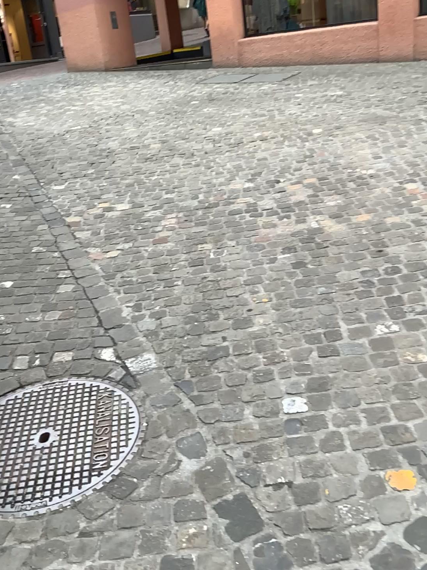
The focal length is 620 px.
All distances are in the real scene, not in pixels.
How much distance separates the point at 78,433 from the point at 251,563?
2.75ft

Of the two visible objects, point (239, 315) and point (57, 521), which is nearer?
point (57, 521)

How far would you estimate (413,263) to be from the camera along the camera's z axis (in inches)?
122

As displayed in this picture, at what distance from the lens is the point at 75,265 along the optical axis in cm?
360

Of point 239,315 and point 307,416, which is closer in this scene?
point 307,416

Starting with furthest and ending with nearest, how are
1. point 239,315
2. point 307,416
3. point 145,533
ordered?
1. point 239,315
2. point 307,416
3. point 145,533

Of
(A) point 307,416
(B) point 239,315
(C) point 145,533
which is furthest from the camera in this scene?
(B) point 239,315

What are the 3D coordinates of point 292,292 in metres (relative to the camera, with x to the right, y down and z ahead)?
(0.38, 0.04, 3.00)

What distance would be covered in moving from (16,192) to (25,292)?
1853mm

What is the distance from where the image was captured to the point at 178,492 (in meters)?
1.98

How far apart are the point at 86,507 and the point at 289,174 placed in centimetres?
316

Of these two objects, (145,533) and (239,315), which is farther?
(239,315)

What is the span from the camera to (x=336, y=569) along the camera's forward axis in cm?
167

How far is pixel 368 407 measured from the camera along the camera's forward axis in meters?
2.20

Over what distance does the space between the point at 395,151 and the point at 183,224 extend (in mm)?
1893

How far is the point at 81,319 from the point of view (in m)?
3.05

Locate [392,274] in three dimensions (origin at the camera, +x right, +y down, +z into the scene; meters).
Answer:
(0.87, -0.05, 3.02)

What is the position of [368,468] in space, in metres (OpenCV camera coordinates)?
(0.49, 0.57, 1.96)

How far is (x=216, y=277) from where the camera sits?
3248 millimetres

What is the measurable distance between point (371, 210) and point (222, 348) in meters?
1.64

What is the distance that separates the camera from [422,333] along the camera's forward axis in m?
2.55

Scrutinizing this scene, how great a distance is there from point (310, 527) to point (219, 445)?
46cm

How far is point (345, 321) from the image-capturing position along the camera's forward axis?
271 centimetres
